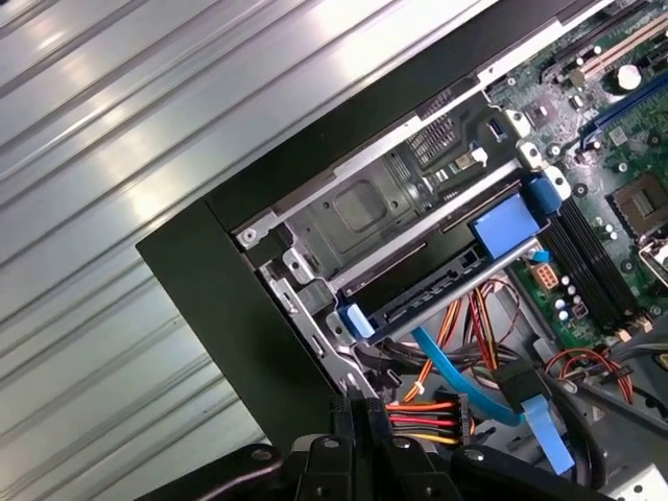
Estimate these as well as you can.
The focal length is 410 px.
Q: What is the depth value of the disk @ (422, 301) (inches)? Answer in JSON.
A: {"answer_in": 8.0}
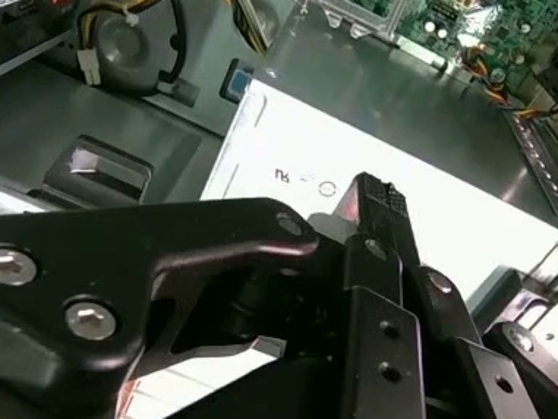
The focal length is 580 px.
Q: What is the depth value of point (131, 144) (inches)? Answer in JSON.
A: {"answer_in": 12.7}
